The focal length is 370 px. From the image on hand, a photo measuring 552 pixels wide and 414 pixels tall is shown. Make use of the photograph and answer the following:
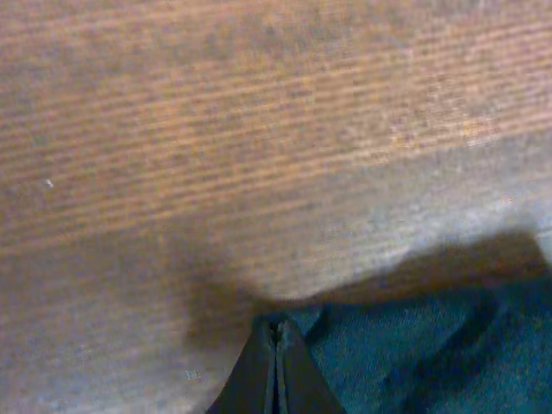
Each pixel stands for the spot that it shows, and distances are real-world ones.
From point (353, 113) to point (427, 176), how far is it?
0.027m

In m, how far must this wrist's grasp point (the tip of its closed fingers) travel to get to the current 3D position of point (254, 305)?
0.011

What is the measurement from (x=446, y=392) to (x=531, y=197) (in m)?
0.060

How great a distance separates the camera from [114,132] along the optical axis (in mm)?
96

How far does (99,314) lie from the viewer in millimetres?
97

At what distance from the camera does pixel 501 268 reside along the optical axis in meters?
0.106

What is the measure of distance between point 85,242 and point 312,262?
2.34 inches

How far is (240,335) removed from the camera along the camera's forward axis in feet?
0.330

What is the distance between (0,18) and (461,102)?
0.123 metres

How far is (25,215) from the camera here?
9.5cm

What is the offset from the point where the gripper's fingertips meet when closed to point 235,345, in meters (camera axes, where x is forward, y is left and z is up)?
(0.005, 0.011, -0.003)

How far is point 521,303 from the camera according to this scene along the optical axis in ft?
0.333

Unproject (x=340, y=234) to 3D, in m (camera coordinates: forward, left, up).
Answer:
(0.102, -0.018, -0.007)

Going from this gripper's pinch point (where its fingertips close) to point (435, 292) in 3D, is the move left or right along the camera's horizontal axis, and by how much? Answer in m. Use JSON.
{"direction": "right", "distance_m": 0.045}

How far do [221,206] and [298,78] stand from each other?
4.0 cm

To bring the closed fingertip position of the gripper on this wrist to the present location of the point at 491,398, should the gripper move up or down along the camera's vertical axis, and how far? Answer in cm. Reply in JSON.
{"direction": "down", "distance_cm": 1.8}

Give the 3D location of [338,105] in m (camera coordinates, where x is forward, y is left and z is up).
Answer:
(0.101, -0.017, 0.027)

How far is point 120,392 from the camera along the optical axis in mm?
98

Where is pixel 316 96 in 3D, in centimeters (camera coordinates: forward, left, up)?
(10.0, -1.1, 3.0)

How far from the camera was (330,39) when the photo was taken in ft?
0.329

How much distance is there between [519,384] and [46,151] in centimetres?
13.9

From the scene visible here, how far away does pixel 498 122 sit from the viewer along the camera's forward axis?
0.344 feet
